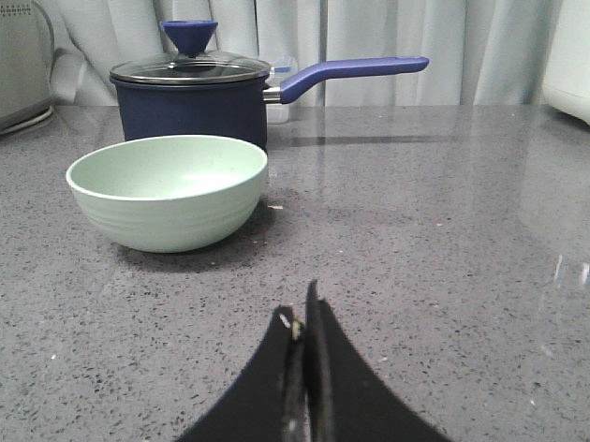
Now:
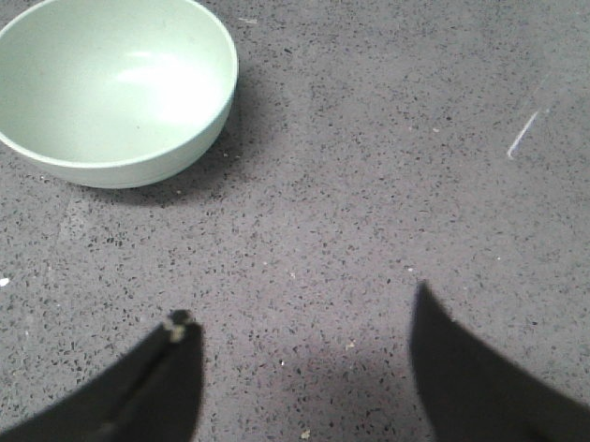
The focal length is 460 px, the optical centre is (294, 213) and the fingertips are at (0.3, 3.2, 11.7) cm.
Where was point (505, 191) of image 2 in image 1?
[514, 256]
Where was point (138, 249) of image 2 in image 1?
[172, 298]
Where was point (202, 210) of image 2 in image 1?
[233, 273]
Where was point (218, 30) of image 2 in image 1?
[254, 152]
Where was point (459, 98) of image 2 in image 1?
[455, 208]
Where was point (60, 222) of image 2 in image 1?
[104, 284]
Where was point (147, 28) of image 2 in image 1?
[198, 166]
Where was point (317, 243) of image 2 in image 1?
[340, 290]
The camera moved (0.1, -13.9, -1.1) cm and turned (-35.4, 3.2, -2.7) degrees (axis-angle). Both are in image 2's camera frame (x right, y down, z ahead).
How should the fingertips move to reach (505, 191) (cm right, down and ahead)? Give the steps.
Match in image 1: (514, 256)
Lens distortion: small
With the camera's turn undone = (514, 256) rotated by (35.4, -3.2, 2.7) degrees = (516, -38)
Parallax in y = -38 - 191 = -229 px
Pixels from centre = -38 - 213 = -251 px
Depth = (focal length · move down - pixels from centre · move ahead) / parallax = (460 · (-13.9) - (-251) · (-1.1)) / (-229) = (-6394 - 276.1) / (-229) = -6670.1 / (-229) = 29.1 cm
Right of the camera = (x - centre x) · depth / focal length = (505 - 294) · 29.1 / 460 = 13.3 cm
Down from the camera = (y - centre y) · depth / focal length = (191 - 213) · 29.1 / 460 = -1.4 cm
Offset = (right, down, depth) - fingertips = (13.3, -1.4, 29.1) - (0.3, 3.2, 11.7) = (13.0, -4.6, 17.4) cm
Between the fingers? no
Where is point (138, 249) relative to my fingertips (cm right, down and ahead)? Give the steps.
Match in image 1: (172, 298)
Lens distortion: small
With the camera's turn undone = (172, 298) rotated by (35.4, -3.2, 2.7) degrees = (134, -10)
Parallax in y = -10 - 249 = -259 px
Pixels from centre = -10 - 213 = -223 px
Depth = (focal length · move down - pixels from centre · move ahead) / parallax = (460 · (-13.9) - (-223) · (-1.1)) / (-259) = (-6394 - 245.3) / (-259) = -6639.3 / (-259) = 25.6 cm
Right of the camera = (x - centre x) · depth / focal length = (138 - 294) · 25.6 / 460 = -8.7 cm
Down from the camera = (y - centre y) · depth / focal length = (249 - 213) · 25.6 / 460 = 2.0 cm
Offset = (right, down, depth) - fingertips = (-8.7, 2.0, 25.6) - (0.3, 3.2, 11.7) = (-9.0, -1.2, 13.9) cm
Between the fingers? no
